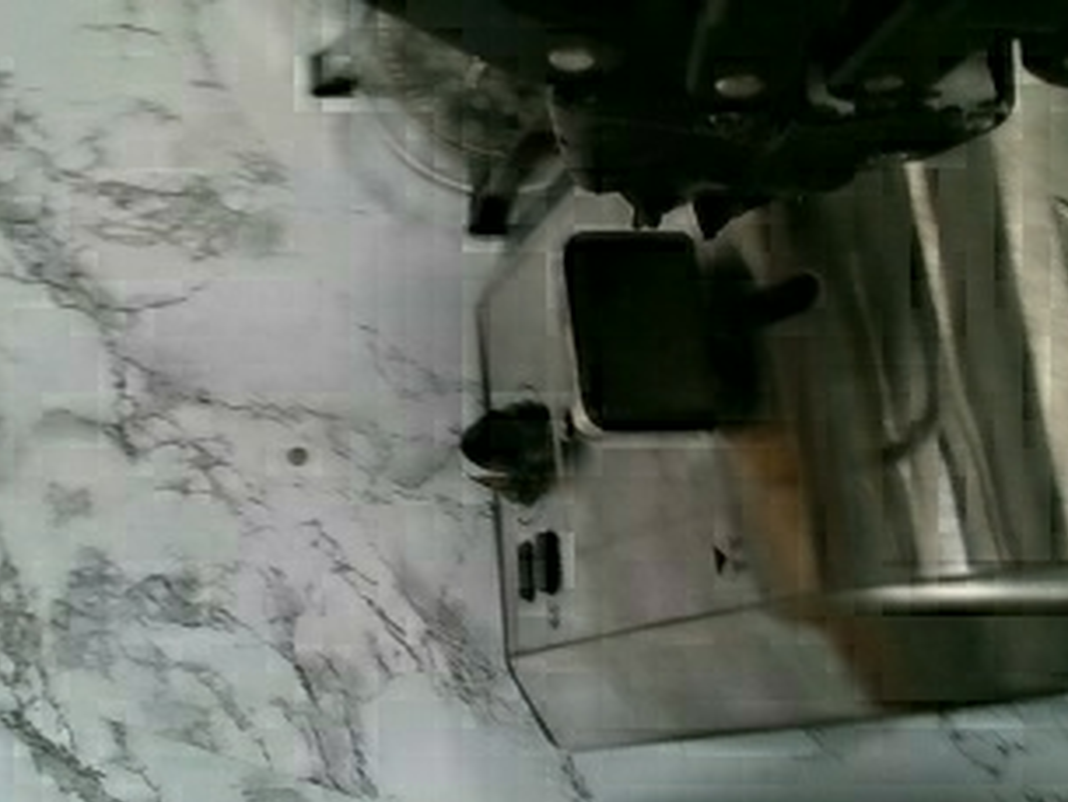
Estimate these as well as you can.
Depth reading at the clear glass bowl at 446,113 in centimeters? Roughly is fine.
About 35 cm
